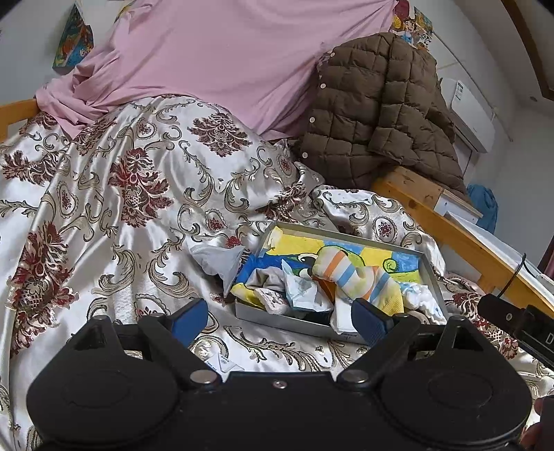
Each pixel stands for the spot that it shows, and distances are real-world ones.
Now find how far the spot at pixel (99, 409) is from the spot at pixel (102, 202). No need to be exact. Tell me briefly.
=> About 434 millimeters apart.
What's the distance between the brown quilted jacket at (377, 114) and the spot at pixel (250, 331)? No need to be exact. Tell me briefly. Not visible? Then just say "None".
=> roughly 788 millimeters
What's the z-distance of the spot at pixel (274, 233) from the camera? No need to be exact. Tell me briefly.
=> Roughly 556 millimeters from the viewpoint.
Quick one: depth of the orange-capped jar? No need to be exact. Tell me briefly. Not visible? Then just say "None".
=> None
